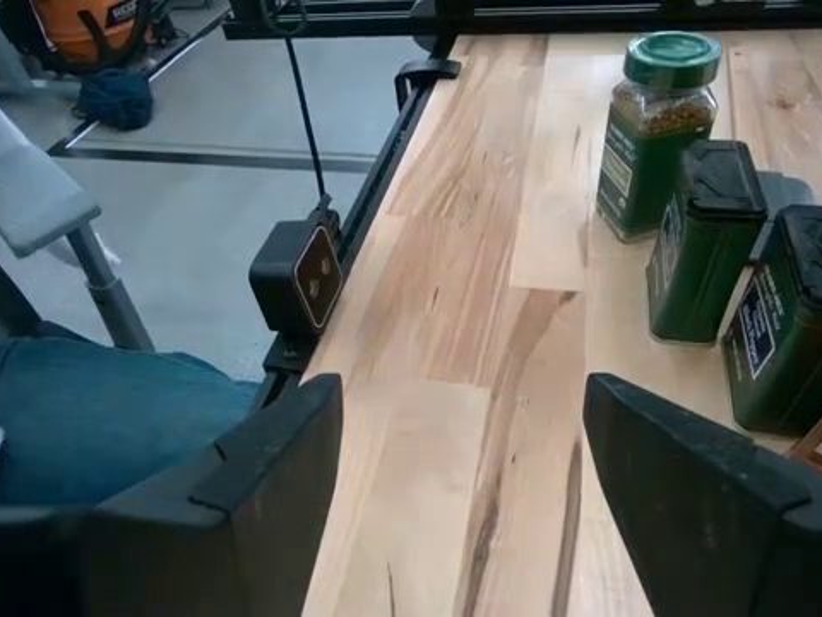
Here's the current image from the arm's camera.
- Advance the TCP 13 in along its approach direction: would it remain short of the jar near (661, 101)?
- nope
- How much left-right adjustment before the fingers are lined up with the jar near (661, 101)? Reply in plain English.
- To line the gripper up with the jar near (661, 101), it needs to move 112 mm to the right.
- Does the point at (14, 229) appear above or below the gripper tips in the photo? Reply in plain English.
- The point at (14, 229) appears above the gripper tips in the photo.
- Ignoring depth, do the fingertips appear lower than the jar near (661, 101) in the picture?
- Yep.
